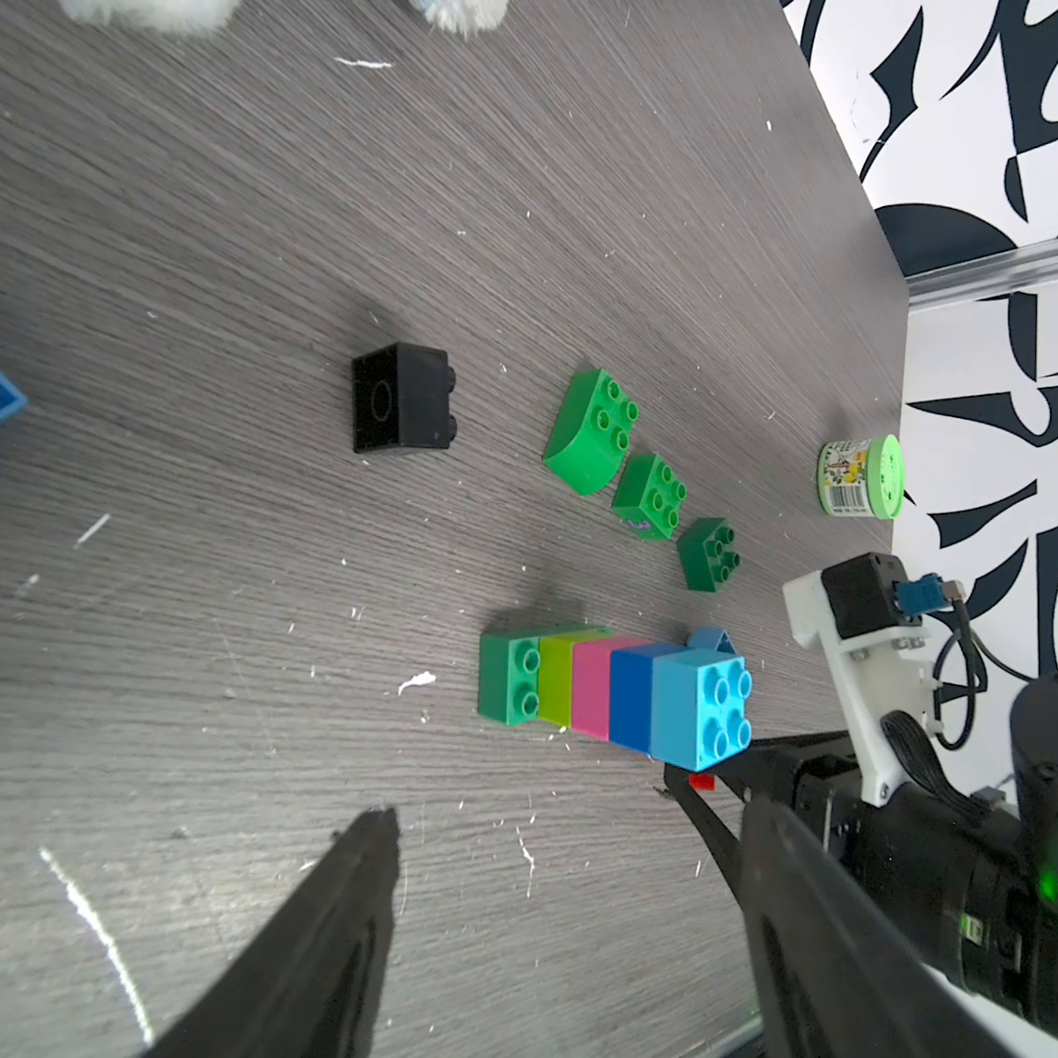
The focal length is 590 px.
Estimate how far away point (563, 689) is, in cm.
23.5
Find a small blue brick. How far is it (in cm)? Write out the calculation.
Position in the image: (632, 663)
Opposite edges: (617, 743), (649, 645)
Span in pixels = √((649 - 617)² + (743 - 645)²) = 103 px
Real span ≈ 3.6 cm
Distance = focal length · real span / span in pixels = 590 · 3.6 / 103 = 20.6 cm
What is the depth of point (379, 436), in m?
0.20
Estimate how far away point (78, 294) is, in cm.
15.4
